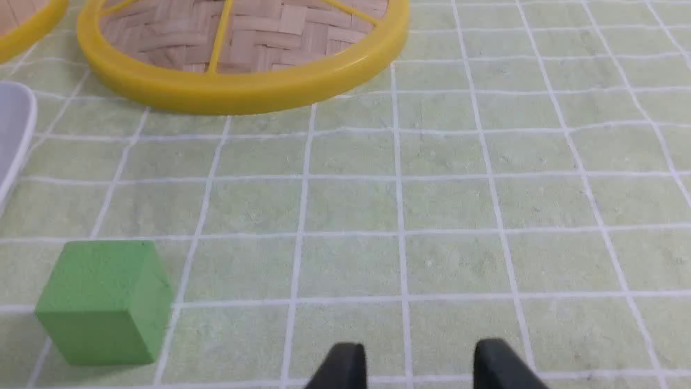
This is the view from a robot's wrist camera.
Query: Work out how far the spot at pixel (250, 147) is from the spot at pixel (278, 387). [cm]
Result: 15.2 cm
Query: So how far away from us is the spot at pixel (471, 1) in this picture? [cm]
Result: 47.8 cm
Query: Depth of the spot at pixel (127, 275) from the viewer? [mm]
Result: 241 mm
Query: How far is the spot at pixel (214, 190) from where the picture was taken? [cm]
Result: 32.7 cm
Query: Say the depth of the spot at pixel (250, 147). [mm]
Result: 353 mm
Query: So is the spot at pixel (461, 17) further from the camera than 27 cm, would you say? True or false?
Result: True
